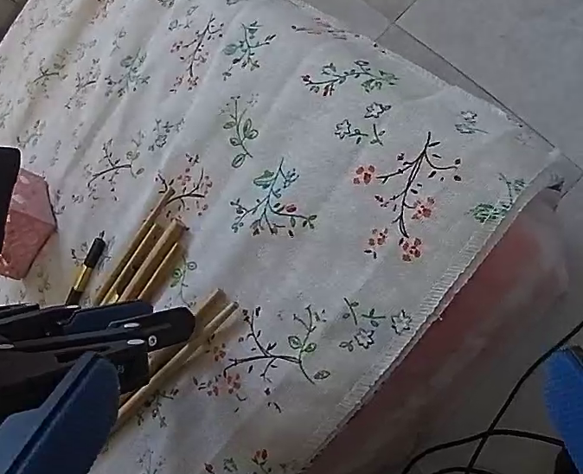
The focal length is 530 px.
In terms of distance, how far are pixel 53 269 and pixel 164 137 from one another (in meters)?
0.145

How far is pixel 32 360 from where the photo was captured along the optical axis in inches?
7.13

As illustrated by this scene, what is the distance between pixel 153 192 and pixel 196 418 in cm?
14.5

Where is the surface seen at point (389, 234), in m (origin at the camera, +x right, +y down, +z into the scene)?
(0.044, -0.001, 0.235)

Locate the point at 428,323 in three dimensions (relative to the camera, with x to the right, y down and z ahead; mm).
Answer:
(58, 37, 220)

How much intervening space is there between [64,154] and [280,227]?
0.254 m

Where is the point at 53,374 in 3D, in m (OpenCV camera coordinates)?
(-0.087, 0.050, 0.176)

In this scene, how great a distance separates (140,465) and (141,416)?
0.031 m

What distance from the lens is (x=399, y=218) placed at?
234mm

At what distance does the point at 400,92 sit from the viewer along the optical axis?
0.848ft

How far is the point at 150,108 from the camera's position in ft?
1.204

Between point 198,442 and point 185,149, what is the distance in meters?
0.177

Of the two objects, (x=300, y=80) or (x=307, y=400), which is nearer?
(x=307, y=400)

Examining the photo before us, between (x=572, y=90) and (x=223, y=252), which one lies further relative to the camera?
(x=572, y=90)

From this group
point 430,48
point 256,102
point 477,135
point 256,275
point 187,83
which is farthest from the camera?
point 430,48

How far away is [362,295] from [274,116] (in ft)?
0.387

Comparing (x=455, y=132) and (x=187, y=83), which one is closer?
(x=455, y=132)

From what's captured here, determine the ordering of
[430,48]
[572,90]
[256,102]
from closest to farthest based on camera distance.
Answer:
[256,102], [572,90], [430,48]

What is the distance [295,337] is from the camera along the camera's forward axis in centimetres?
25.1

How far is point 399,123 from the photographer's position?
24.6 cm

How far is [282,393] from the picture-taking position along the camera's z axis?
24.5cm

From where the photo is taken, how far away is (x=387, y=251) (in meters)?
0.234

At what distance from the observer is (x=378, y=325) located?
229 millimetres
